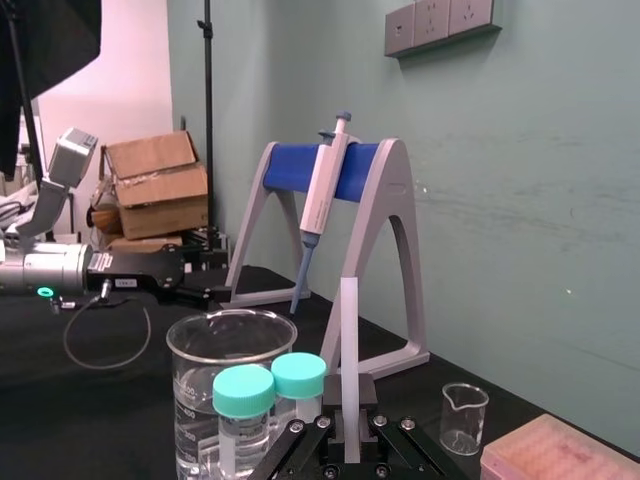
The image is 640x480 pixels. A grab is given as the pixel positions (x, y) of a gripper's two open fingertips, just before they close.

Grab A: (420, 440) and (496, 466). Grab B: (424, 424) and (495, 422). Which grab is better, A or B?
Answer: B

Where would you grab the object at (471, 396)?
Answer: [[427, 415], [496, 433]]

